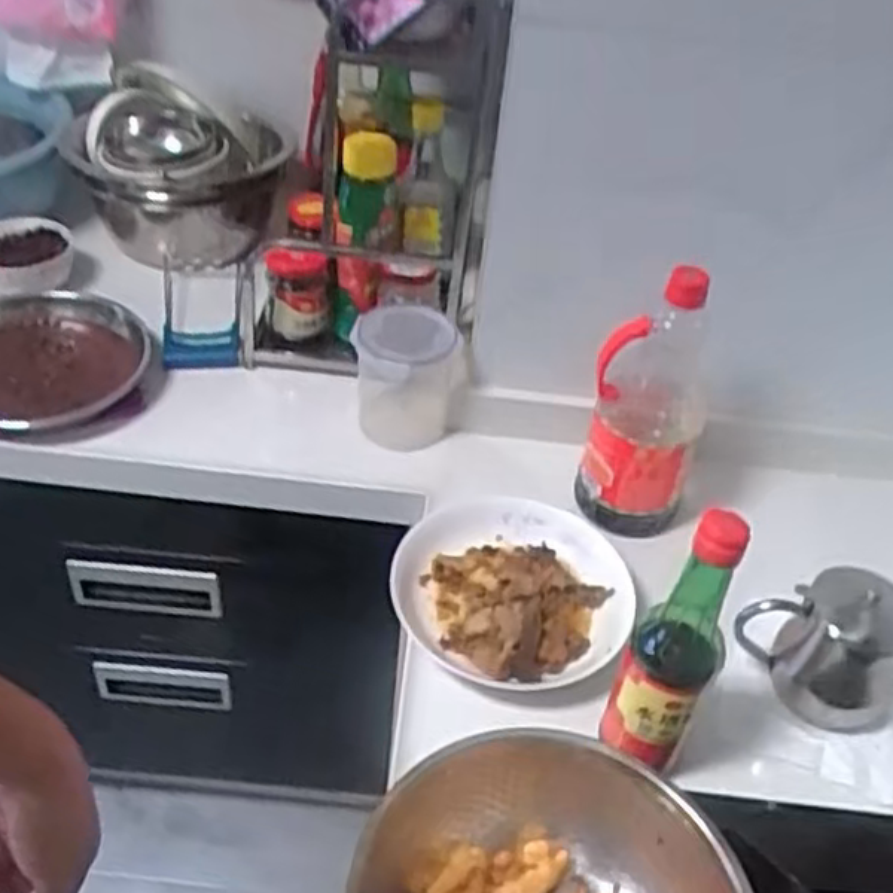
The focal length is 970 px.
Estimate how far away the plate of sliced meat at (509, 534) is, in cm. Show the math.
Edge pixels: (391, 595), (637, 595)
Physical span ≈ 21.3 cm
Apparent span = 637 - 391 = 246 px
Distance = focal length × physical span / apparent span = 970 × 21.3 / 246 = 84.0 cm
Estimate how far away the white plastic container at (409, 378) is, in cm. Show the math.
Edge pixels: (409, 305), (409, 451)
Physical span ≈ 15.2 cm
Apparent span = 451 - 305 = 146 px
Distance = focal length × physical span / apparent span = 970 × 15.2 / 146 = 101.0 cm
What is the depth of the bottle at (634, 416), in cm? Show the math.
Edge pixels: (678, 264), (629, 536)
Physical span ≈ 24.7 cm
Apparent span = √((678 - 629)² + (536 - 264)²) = 276 px
Distance = focal length × physical span / apparent span = 970 × 24.7 / 276 = 86.8 cm
